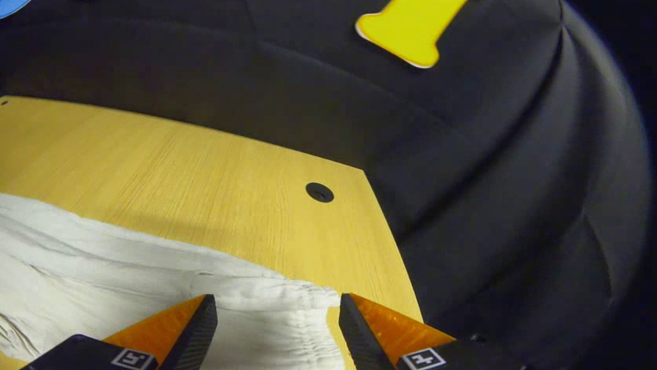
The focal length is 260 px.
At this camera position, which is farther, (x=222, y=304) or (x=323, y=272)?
(x=323, y=272)

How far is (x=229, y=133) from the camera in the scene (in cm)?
48.8

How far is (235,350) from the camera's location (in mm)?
169

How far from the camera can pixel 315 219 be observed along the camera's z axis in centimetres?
39.4

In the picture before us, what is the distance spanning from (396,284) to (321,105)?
1.192 ft

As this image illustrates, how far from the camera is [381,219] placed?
1.584 ft

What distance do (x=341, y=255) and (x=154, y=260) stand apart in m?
0.247

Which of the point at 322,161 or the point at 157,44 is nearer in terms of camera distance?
the point at 157,44

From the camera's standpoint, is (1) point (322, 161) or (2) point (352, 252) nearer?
(2) point (352, 252)

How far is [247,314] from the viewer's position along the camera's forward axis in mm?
207

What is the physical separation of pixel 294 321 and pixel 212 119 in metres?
0.429

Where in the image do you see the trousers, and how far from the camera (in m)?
(73, 279), 0.128 m

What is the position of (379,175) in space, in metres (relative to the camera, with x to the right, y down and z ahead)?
(0.127, -0.027, 0.610)

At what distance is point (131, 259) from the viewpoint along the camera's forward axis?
188mm

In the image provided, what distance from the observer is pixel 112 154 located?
0.968 ft

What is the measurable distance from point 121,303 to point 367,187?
0.511 m

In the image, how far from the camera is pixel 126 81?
0.335 metres

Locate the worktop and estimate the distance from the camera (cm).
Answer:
(167, 177), 31.9 cm

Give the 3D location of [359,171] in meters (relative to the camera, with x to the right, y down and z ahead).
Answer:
(0.075, -0.037, 0.604)
